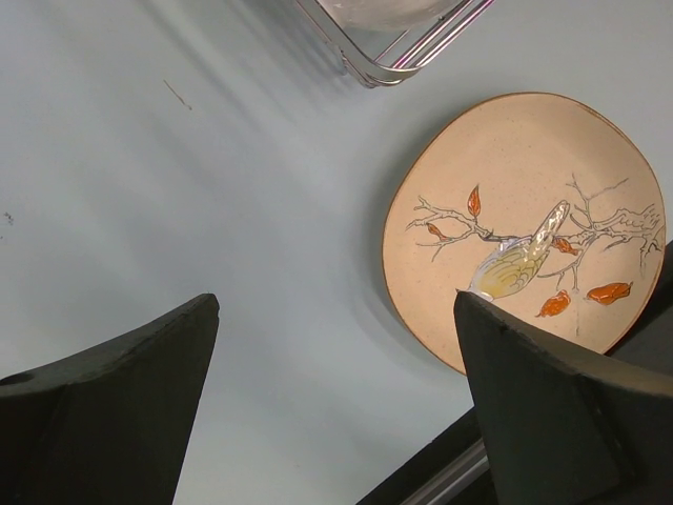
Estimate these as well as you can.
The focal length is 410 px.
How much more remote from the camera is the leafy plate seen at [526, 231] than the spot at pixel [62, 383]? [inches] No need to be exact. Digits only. 9
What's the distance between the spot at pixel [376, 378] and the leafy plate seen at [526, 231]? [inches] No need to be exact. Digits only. 6
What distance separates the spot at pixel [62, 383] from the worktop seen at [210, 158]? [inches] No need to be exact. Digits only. 9
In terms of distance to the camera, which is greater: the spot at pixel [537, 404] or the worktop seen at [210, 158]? worktop seen at [210, 158]
